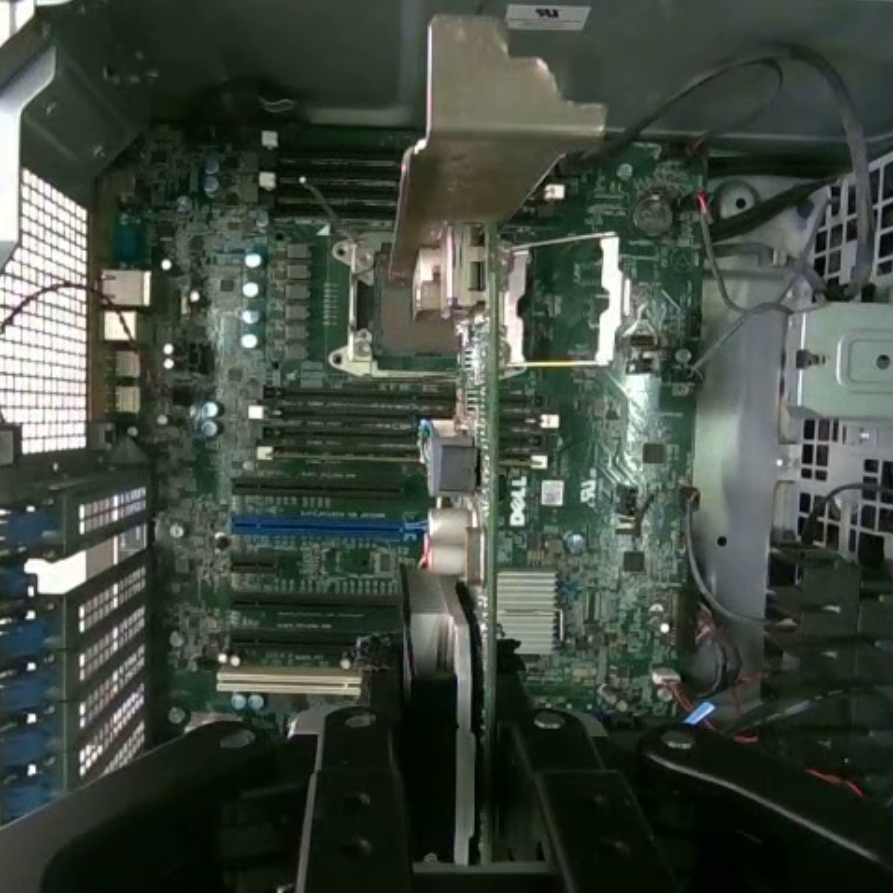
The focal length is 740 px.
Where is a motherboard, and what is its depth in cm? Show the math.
Location: (290, 387)
Endpoints: (124, 427), (692, 427)
Size in the image = 692 - 124 = 568 px
Actual size ≈ 29.9 cm
Depth = focal length × actual size / size in the image = 740 × 29.9 / 568 = 39.0 cm
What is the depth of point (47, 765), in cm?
28.5
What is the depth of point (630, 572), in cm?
39.5
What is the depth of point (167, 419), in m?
0.38
